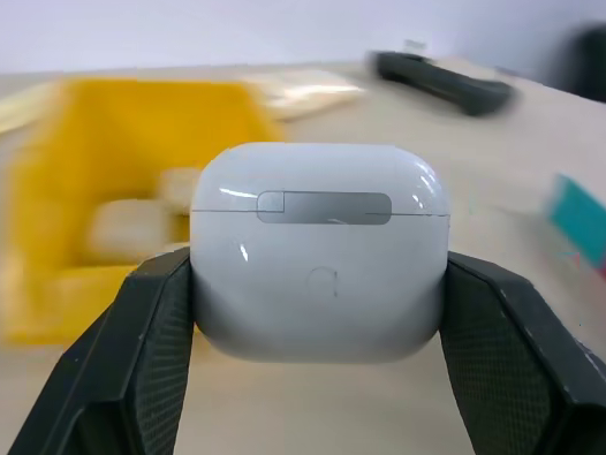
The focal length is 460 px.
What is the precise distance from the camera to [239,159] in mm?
92

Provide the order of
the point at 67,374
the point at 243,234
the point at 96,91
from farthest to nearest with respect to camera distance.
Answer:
the point at 96,91 > the point at 243,234 > the point at 67,374

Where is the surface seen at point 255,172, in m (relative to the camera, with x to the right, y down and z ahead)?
(-0.009, -0.011, 0.089)

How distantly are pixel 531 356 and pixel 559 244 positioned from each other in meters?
0.31

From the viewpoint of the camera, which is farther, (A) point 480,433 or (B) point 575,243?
(B) point 575,243

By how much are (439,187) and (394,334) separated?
3.0 cm

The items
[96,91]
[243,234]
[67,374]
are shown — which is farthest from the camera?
[96,91]

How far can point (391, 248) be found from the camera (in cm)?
8.6

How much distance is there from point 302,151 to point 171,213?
0.625 feet

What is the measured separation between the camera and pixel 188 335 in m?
0.09

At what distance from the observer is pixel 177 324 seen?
3.15 inches

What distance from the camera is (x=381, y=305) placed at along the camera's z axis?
0.284 feet

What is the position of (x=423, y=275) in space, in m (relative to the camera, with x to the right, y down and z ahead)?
(0.023, 0.009, 0.088)

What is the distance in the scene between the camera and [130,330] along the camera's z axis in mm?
64

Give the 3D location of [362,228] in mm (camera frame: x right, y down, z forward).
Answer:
(11, 0, 86)

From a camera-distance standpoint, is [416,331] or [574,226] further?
[574,226]

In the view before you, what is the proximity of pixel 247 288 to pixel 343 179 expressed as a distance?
0.03 metres

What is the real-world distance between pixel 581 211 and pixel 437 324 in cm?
30.4

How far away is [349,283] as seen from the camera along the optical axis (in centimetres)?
8.6

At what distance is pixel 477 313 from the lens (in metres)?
0.08

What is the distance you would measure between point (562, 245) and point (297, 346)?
307mm

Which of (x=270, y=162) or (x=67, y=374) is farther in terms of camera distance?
(x=270, y=162)

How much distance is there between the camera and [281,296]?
86 millimetres
